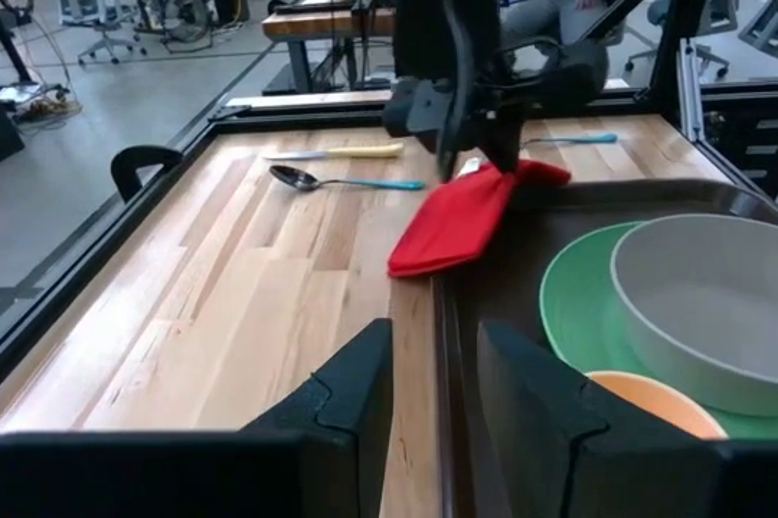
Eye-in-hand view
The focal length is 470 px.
Input: Operator question: is the plate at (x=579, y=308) on the right of the gripper?
A. Yes
B. No
Output: A.
Input: How much does the wrist need to advance for the fingertips to be even with the pale grey bowl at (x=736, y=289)?
A. 16 in
B. 10 in
C. 6 in
D. 4 in
Output: B.
Input: I need the approach-axis distance from the fingertips to the plate.
A. 20 in
B. 10 in
Output: B.
